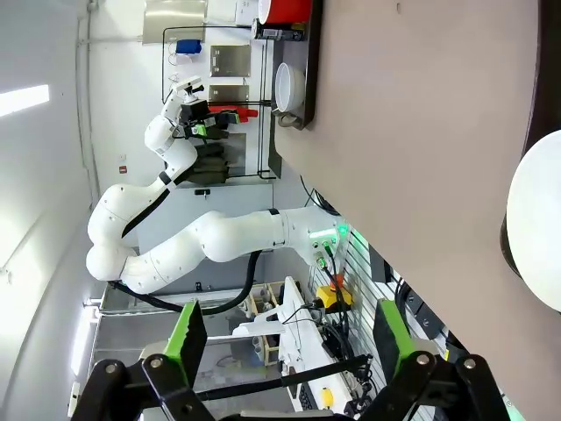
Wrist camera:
Which of the two, the spot at pixel (219,191) or the spot at pixel (286,135), is further from the camera?
the spot at pixel (219,191)

Which is the closer of the two, the spot at pixel (134,84) or the spot at pixel (32,331)?
the spot at pixel (32,331)

Depth check: which is nearer the camera, the spot at pixel (278,96) or the spot at pixel (379,36)?
the spot at pixel (379,36)

Is the spot at pixel (248,32) out past 8 m from the camera? True or false?
false

